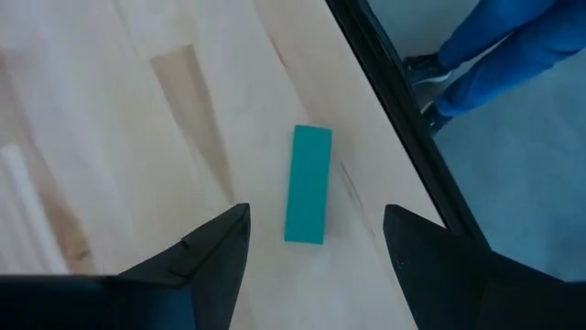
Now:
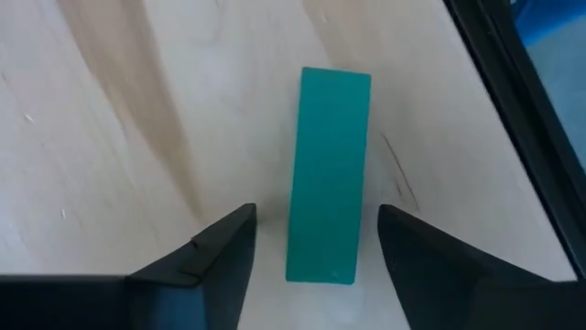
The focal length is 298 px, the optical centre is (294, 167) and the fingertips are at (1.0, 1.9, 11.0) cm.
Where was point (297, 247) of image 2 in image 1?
[291, 220]
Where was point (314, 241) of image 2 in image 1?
[300, 218]
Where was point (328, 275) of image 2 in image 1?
[308, 238]
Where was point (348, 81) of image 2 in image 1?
[319, 132]
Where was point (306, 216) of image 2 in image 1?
[296, 204]
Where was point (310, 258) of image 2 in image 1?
[298, 228]
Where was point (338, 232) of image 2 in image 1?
[314, 214]
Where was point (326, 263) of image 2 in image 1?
[307, 232]
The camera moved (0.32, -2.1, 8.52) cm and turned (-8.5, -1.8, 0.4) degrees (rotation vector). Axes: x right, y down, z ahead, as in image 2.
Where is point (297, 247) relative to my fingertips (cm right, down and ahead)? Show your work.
Same point in image 1: (291, 220)
Lens distortion: small
Without the rotation = (291, 220) rotated by (8.5, 1.8, -0.4) degrees = (301, 175)
Parallax in y = 175 − 247 = -72 px
Pixels from centre = 175 − 167 = 8 px
Depth = (focal length × move down − pixels from centre × move ahead) / parallax = (298 × (-2.1) − 8 × 8.52) / (-72) = (-625.8 − 68.16) / (-72) = -693.96 / (-72) = 9.6 cm
Right of the camera = (x − centre x) × depth / focal length = (297 − 294) × 9.6 / 298 = 0.1 cm
Down from the camera = (y − centre y) × depth / focal length = (247 − 167) × 9.6 / 298 = 2.6 cm
From the fingertips = (right, down, depth) − fingertips = (0.1, 2.6, 9.6) − (1.0, 1.9, 11.0) = (-0.9, 0.7, -1.4) cm
Would the fingertips close on that exact spot? yes
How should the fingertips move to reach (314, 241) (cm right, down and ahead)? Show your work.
Same point in image 1: (300, 218)
Lens distortion: small
Without the rotation = (300, 218) rotated by (8.5, 1.8, -0.4) degrees = (309, 173)
Parallax in y = 173 − 241 = -68 px
Pixels from centre = 173 − 167 = 6 px
Depth = (focal length × move down − pixels from centre × move ahead) / parallax = (298 × (-2.1) − 6 × 8.52) / (-68) = (-625.8 − 51.12) / (-68) = -676.92 / (-68) = 10.0 cm
Right of the camera = (x − centre x) × depth / focal length = (314 − 294) × 10.0 / 298 = 0.7 cm
Down from the camera = (y − centre y) × depth / focal length = (241 − 167) × 10.0 / 298 = 2.5 cm
From the fingertips = (right, down, depth) − fingertips = (0.7, 2.5, 10.0) − (1.0, 1.9, 11.0) = (-0.3, 0.6, -1.0) cm
Would the fingertips close on that exact spot? yes
